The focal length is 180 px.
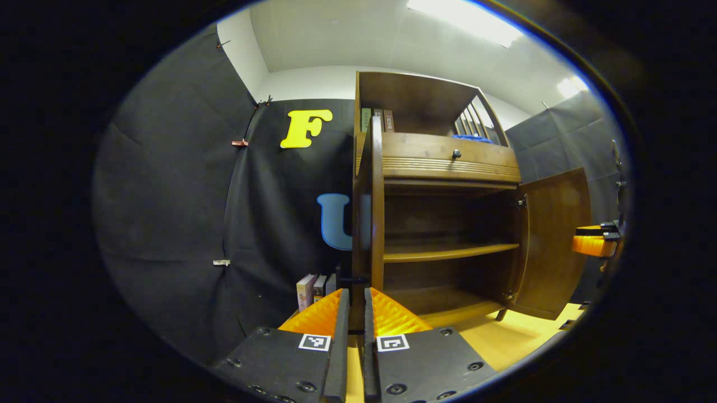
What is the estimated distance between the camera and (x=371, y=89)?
70.8cm

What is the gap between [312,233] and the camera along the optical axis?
840mm

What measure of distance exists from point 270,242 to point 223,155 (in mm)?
566

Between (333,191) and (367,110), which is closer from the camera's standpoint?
(367,110)

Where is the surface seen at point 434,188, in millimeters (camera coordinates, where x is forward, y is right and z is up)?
(535, 253, 52)

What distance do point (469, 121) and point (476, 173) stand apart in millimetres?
573

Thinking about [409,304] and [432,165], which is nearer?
[432,165]

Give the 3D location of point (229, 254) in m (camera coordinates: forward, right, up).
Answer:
(0.695, -0.627, -0.289)

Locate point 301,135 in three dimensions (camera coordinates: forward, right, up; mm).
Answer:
(928, -317, 440)

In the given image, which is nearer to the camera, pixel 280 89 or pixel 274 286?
pixel 274 286

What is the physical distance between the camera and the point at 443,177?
43.5 cm

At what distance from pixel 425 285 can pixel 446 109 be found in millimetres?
1071

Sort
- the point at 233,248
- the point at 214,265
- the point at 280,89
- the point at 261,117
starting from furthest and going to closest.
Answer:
1. the point at 280,89
2. the point at 261,117
3. the point at 233,248
4. the point at 214,265

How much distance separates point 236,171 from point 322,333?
99.3 cm

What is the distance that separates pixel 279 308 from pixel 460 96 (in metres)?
1.570

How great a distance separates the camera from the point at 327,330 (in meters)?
0.070

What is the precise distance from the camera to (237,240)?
0.737 meters

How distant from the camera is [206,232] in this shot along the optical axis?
0.575m

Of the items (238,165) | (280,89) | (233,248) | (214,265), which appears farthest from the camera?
(280,89)

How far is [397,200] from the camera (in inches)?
31.86

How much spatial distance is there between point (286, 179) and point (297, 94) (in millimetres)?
903

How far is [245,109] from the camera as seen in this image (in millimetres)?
810

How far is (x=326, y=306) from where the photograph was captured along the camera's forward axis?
0.100m
